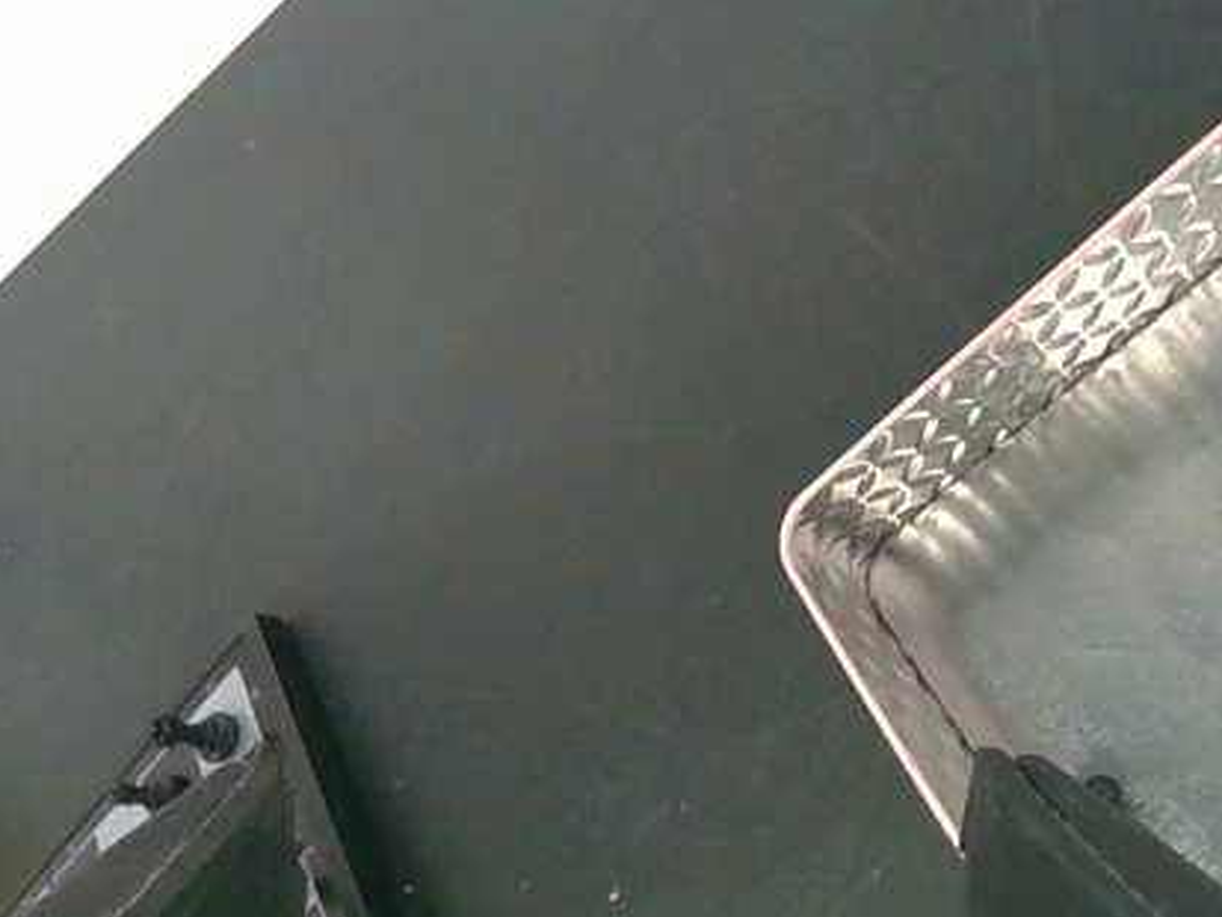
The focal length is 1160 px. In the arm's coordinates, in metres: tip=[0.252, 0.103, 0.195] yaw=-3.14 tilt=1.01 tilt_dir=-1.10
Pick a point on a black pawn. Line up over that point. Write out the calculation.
Black pawn: pixel (119, 797)
Spot straight below the gripper: (1165, 879)
Error right in the picture ~ -0.342 m
Error up in the picture ~ 0.033 m
Picture right, in the arm's axes = (cos(yaw), sin(yaw)) = (cos(-3.14), sin(-3.14)) = (-1.000, -0.002)
Picture up, in the arm's axes = (-sin(yaw), cos(yaw)) = (0.002, -1.000)
Move = error right * picture right + error up * picture up = -0.342 * (-1.000, -0.002) + 0.033 * (0.002, -1.000) = (0.342, -0.032) m
Goal = tip + move = (0.252, 0.103) + (0.342, -0.032) = (0.594, 0.071) m
Length of the move = sqrt(0.342**2 + (-0.032)**2) = 0.343 m
Lined up before moving (within 0.02 m)? 0.343 >= 0.02, so no
